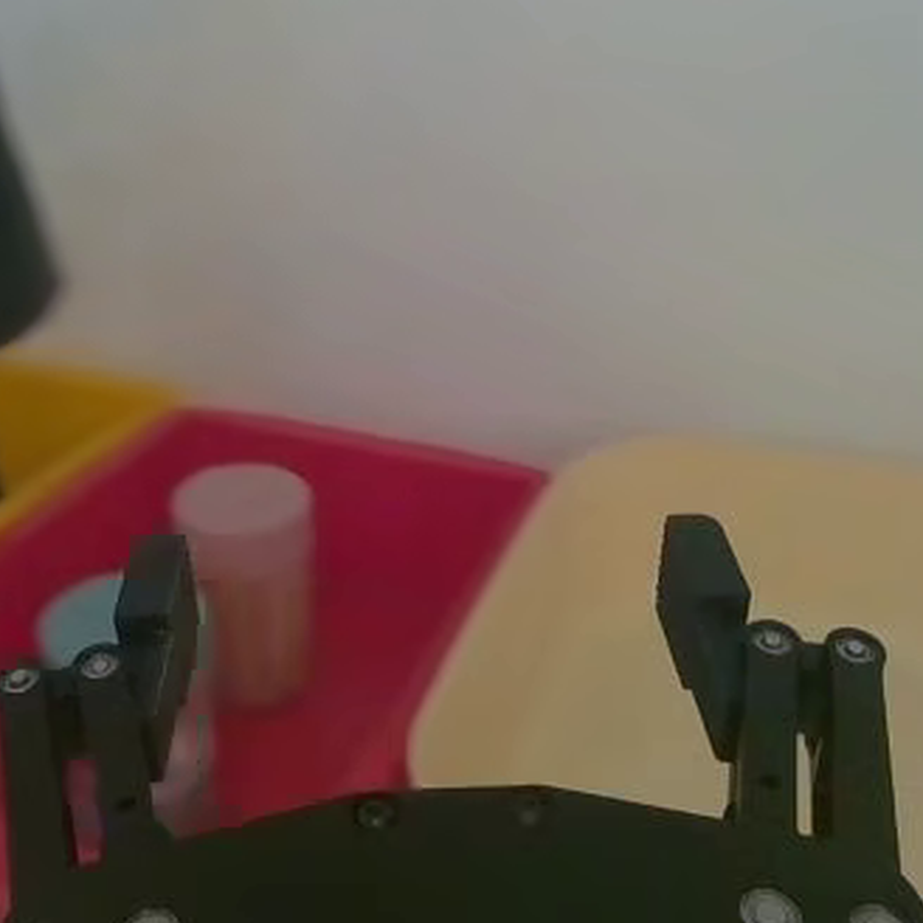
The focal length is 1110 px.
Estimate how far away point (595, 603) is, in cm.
46.0
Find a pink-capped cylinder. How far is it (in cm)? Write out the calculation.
Position in the image: (243, 516)
Edge pixels: (239, 466), (257, 707)
Apparent span = sqrt((257 - 239)^2 + (707 - 466)^2) = 242 px
True span ≈ 8.8 cm
Depth = focal length * true span / apparent span = 1110 * 8.8 / 242 = 40.4 cm
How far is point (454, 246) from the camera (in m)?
0.488
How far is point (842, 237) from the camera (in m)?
0.428
